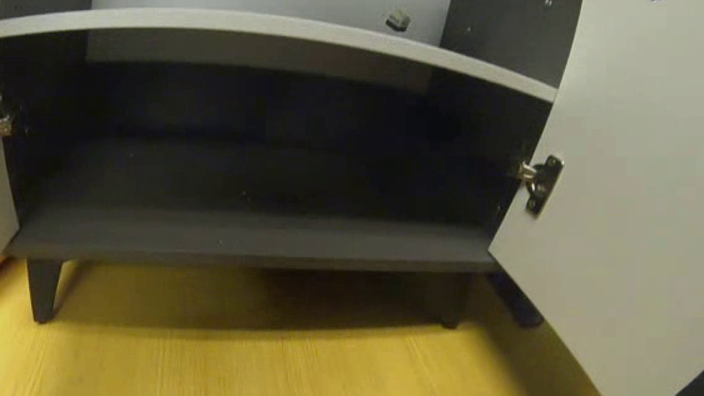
Operator: Of the surface at (157, 14) and the cabinet located at (262, 236), which sits deeper in the scene?
Robot: cabinet located at (262, 236)
Operator: Of the surface at (382, 204) and the wooden table located at (110, 385), which sits deeper in the scene?
Robot: surface at (382, 204)
Operator: Of the surface at (217, 343) and the surface at (522, 320), which sits deeper in the scene?
Robot: surface at (522, 320)
